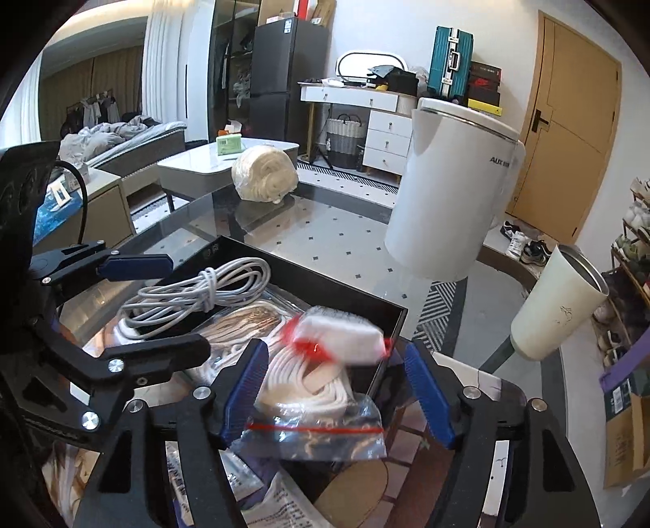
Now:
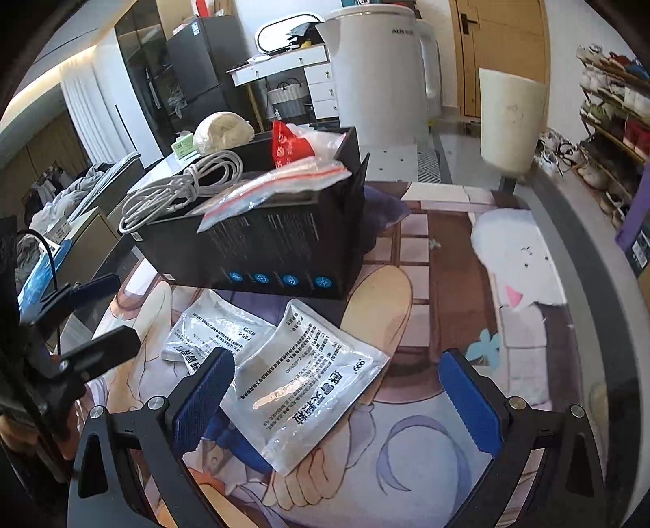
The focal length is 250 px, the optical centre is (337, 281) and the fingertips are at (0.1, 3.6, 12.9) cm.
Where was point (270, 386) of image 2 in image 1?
out of view
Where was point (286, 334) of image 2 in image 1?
[271, 502]
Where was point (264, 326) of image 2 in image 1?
[250, 477]
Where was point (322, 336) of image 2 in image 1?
[300, 513]
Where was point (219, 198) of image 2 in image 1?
[232, 326]
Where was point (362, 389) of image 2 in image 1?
out of view
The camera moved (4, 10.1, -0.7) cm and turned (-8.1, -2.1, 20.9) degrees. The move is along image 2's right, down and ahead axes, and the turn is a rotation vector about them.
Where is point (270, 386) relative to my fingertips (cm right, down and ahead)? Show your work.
Match in image 1: out of view, so can't triangulate
Estimated depth ≈ 11.9 cm
Right of the camera ≈ -3.5 cm
Down from the camera ≈ 5.5 cm
Offset = (right, down, depth) - fingertips = (-3.5, 5.5, 11.9) - (0.1, 3.6, 12.9) = (-3.6, 1.9, -1.0) cm
Would the fingertips close on that exact spot? maybe
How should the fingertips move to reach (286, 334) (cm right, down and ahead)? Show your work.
Match in image 1: (271, 502)
Lens distortion: too large to triangulate
Estimated depth ≈ 13.1 cm
Right of the camera = (x - centre x) × depth / focal length = (286 - 337) × 13.1 / 250 = -2.7 cm
Down from the camera = (y - centre y) × depth / focal length = (334 - 281) × 13.1 / 250 = 2.8 cm
Offset = (right, down, depth) - fingertips = (-2.7, 2.8, 13.1) - (0.1, 3.6, 12.9) = (-2.8, -0.8, 0.2) cm
Would the fingertips close on that exact spot? maybe
